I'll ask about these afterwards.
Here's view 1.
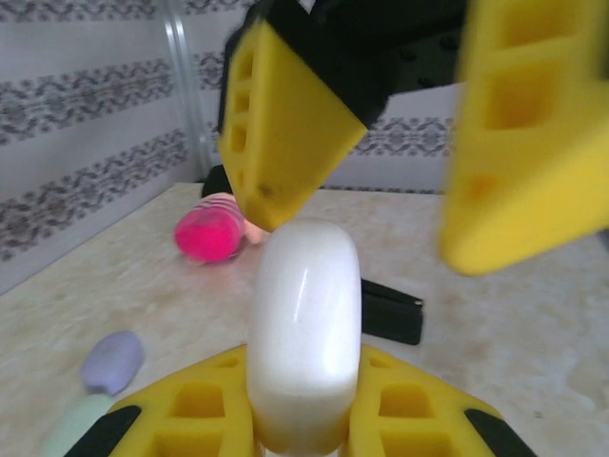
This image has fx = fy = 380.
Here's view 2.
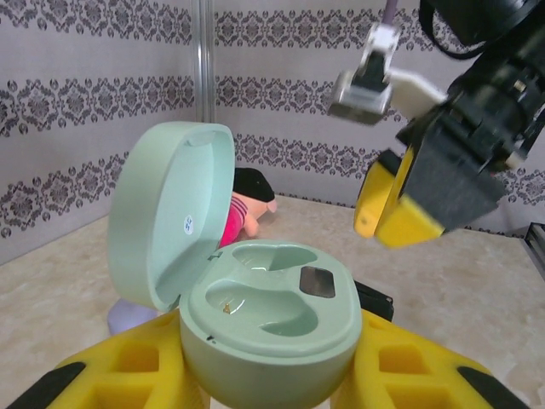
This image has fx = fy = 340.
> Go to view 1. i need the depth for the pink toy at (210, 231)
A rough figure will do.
By my estimate, the pink toy at (210, 231) is 18 inches from the camera.
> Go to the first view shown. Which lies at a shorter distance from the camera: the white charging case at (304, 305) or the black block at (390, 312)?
Between the white charging case at (304, 305) and the black block at (390, 312), the one that comes first in depth is the white charging case.
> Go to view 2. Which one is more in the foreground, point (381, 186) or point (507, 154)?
In the depth comparison of point (381, 186) and point (507, 154), the closer one is point (507, 154).
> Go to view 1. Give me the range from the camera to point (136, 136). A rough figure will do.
Point (136, 136) sits 26 inches from the camera.
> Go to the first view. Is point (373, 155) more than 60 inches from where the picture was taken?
No
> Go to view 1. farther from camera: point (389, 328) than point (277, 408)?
Yes
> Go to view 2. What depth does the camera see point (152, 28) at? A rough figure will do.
The camera depth at point (152, 28) is 25 inches.
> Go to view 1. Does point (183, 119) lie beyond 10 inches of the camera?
Yes
